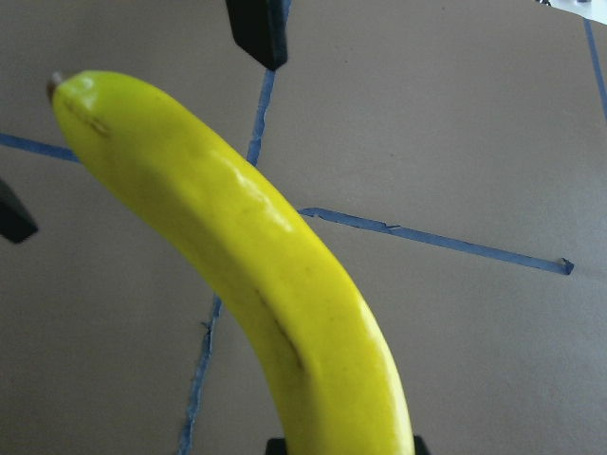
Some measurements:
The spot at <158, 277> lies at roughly 13 inches from the camera.
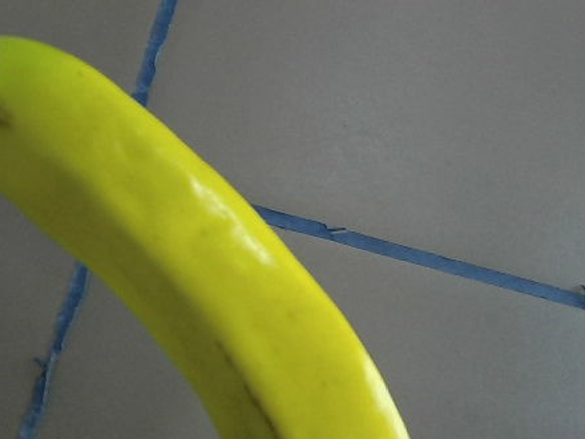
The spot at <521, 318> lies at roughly 15 inches from the camera.
